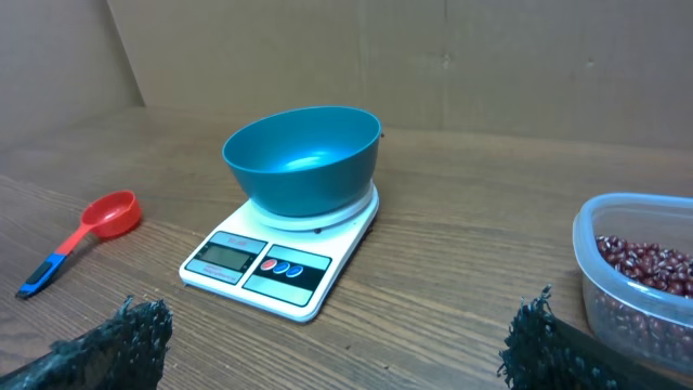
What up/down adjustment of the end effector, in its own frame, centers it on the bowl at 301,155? 0.073 m down.
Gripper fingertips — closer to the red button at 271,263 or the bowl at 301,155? The red button.
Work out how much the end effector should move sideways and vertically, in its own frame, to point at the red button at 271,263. 0.070 m left / 0.127 m down.
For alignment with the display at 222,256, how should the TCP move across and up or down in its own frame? 0.122 m left / 0.131 m down.
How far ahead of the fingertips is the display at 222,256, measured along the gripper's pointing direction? 0.220 m.
